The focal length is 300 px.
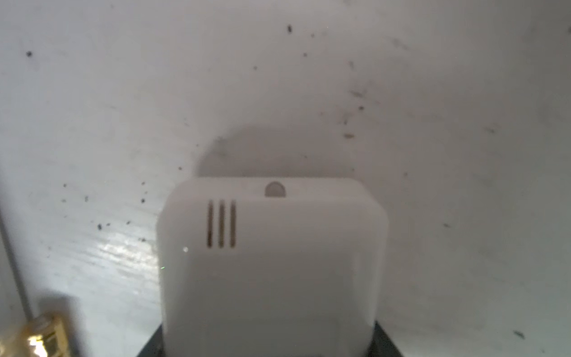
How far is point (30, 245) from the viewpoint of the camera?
0.283 ft

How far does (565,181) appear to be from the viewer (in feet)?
0.293

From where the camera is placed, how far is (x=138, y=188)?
0.083 metres

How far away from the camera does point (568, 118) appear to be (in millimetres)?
84

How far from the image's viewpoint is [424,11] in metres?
0.075

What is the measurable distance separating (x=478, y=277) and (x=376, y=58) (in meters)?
0.069

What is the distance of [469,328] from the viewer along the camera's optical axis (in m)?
0.102

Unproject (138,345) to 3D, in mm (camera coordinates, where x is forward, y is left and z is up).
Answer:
(99, 47, -50)

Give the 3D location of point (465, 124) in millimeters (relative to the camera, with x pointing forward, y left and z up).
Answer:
(83, -48, 14)

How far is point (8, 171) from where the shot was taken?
7.9cm

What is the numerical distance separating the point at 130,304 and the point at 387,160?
0.087 m

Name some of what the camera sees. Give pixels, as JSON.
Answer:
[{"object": "white plastic remote control", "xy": [273, 266]}]

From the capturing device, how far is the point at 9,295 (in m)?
0.085

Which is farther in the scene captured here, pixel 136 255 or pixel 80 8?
pixel 136 255

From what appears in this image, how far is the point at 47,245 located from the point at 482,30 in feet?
0.428

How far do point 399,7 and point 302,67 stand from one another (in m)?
0.027

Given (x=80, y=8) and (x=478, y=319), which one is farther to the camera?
(x=478, y=319)
